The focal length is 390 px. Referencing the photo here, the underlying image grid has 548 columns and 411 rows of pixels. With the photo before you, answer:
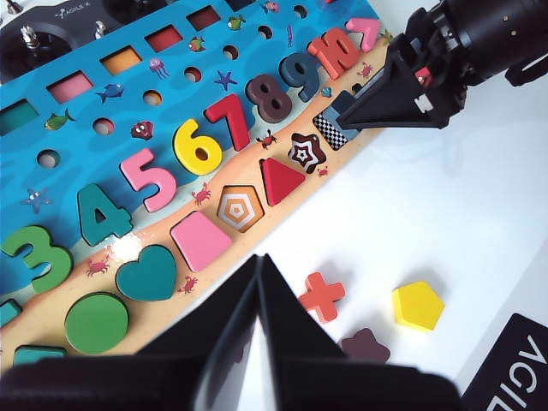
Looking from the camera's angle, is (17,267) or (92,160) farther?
(92,160)

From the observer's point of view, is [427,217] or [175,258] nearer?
[175,258]

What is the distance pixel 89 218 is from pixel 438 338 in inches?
10.92

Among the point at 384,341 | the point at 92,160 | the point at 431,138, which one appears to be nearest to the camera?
the point at 92,160

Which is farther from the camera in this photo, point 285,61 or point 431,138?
point 431,138

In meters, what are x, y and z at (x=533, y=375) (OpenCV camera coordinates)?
(0.223, 0.149, 0.343)

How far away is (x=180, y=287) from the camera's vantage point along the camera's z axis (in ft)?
0.892

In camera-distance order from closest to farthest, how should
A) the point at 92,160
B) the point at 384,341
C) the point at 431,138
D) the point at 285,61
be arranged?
the point at 92,160
the point at 384,341
the point at 285,61
the point at 431,138

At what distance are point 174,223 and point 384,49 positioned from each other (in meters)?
0.272

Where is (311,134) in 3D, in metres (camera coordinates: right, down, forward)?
(0.026, -0.063, 0.340)

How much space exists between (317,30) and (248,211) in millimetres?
188

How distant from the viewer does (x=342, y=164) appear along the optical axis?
0.342 m

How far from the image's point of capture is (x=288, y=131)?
0.331m

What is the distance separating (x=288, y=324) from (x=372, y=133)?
310 mm

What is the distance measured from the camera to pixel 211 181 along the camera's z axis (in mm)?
296

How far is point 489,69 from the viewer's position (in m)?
0.239

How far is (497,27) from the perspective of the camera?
217 millimetres

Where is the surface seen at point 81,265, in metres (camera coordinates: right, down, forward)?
(-0.130, 0.039, 0.254)

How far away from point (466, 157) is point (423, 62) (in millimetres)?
179

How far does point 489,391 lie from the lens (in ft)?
1.067

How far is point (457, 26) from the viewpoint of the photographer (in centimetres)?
23.2

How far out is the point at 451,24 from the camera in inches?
9.22

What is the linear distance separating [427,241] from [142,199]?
0.771 feet
